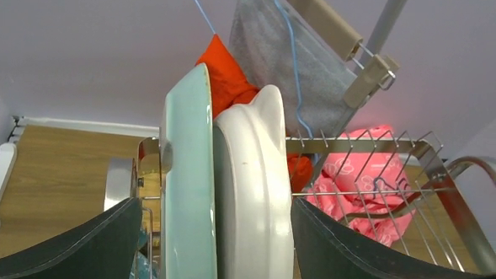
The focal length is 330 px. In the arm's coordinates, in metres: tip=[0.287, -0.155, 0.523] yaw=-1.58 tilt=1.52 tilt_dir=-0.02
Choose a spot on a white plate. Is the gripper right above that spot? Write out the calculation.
White plate: at (253, 228)
Spot straight below the gripper: (198, 262)
Offset right in the image ≈ 0.024 m
Offset up in the image ≈ 0.002 m
Image right, in the arm's axes = (cos(yaw), sin(yaw)) = (cos(-1.58), sin(-1.58)) = (-0.009, -1.000)
Image up, in the arm's axes = (-sin(yaw), cos(yaw)) = (1.000, -0.009)
Move = offset right × image right + offset up × image up = 0.024 × (-0.009, -1.000) + 0.002 × (1.000, -0.009) = (0.002, -0.024) m
New position = tip + move = (0.287, -0.155) + (0.002, -0.024) = (0.289, -0.179) m
Distance to move = √(0.002² + (-0.024)²) = 0.024 m
Lined up (within 0.02 m)? 0.024 ≥ 0.02, so no
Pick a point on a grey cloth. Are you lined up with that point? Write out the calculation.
Grey cloth: at (258, 45)
Spot straight below the gripper: (198, 262)
Offset right in the image ≈ 0.071 m
Offset up in the image ≈ 0.332 m
Image right, in the arm's axes = (cos(yaw), sin(yaw)) = (cos(-1.58), sin(-1.58)) = (-0.009, -1.000)
Image up, in the arm's axes = (-sin(yaw), cos(yaw)) = (1.000, -0.009)
Move = offset right × image right + offset up × image up = 0.071 × (-0.009, -1.000) + 0.332 × (1.000, -0.009) = (0.331, -0.074) m
New position = tip + move = (0.287, -0.155) + (0.331, -0.074) = (0.618, -0.229) m
Distance to move = √(0.331² + (-0.074)²) = 0.339 m
Lined up (within 0.02 m)? 0.339 ≥ 0.02, so no
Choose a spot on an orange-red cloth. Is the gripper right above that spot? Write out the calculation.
Orange-red cloth: at (231, 87)
Spot straight below the gripper: (198, 262)
Offset right in the image ≈ 0.041 m
Offset up in the image ≈ 0.301 m
Image right, in the arm's axes = (cos(yaw), sin(yaw)) = (cos(-1.58), sin(-1.58)) = (-0.009, -1.000)
Image up, in the arm's axes = (-sin(yaw), cos(yaw)) = (1.000, -0.009)
Move = offset right × image right + offset up × image up = 0.041 × (-0.009, -1.000) + 0.301 × (1.000, -0.009) = (0.301, -0.044) m
New position = tip + move = (0.287, -0.155) + (0.301, -0.044) = (0.588, -0.199) m
Distance to move = √(0.301² + (-0.044)²) = 0.304 m
Lined up (within 0.02 m)? 0.304 ≥ 0.02, so no
